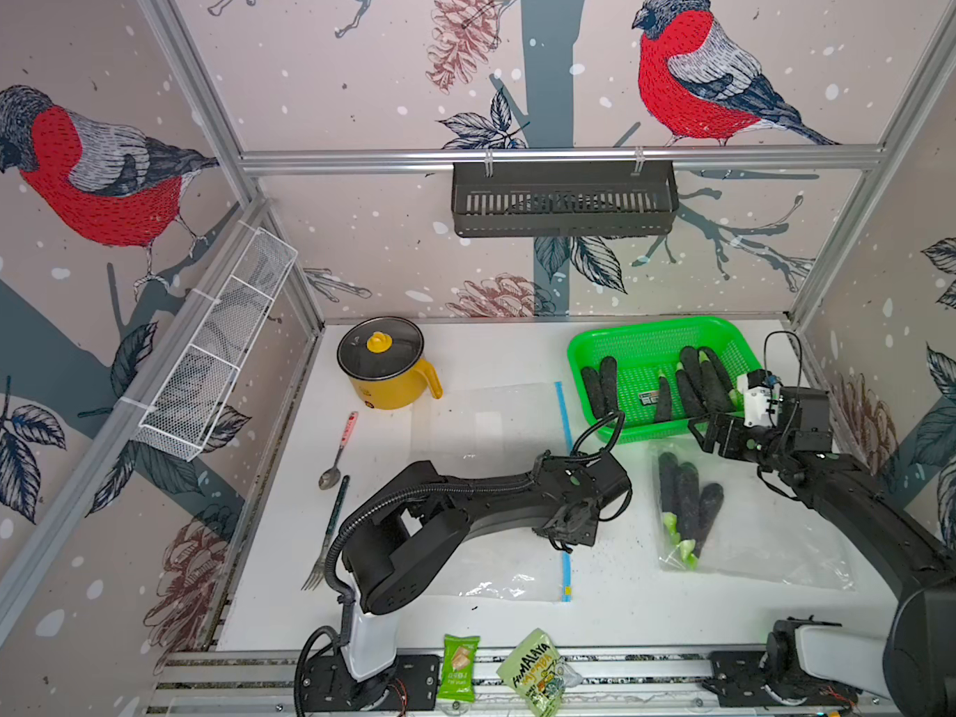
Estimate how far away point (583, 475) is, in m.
0.725
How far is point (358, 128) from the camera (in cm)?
92.2
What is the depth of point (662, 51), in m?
0.844
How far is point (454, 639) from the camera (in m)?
0.785
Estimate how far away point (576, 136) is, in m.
0.952
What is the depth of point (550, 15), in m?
0.807
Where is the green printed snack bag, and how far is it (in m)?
(534, 666), 0.752 m
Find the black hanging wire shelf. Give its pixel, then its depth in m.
(527, 200), 1.083 m
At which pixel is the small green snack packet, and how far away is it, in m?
(458, 682), 0.735 m
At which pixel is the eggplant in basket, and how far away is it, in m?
(719, 391), 1.027 m
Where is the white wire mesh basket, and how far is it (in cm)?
(193, 388), 82.8 cm
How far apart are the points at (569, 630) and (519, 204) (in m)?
0.812
